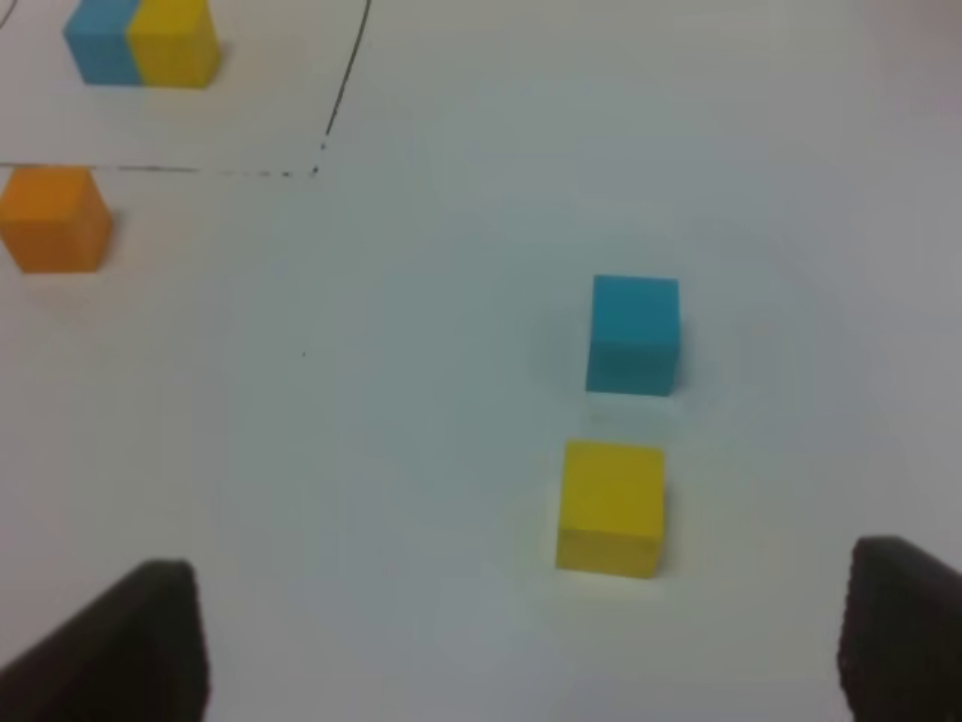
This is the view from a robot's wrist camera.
Tell me the sideways distance I'd have to cover to line up with the yellow cube at (612, 507).
[a] right: 5.3 centimetres
[b] left: 5.3 centimetres
a
So how far away from us is the yellow cube at (612, 507) in this picture?
[a] 35.3 centimetres
[b] 51.8 centimetres
a
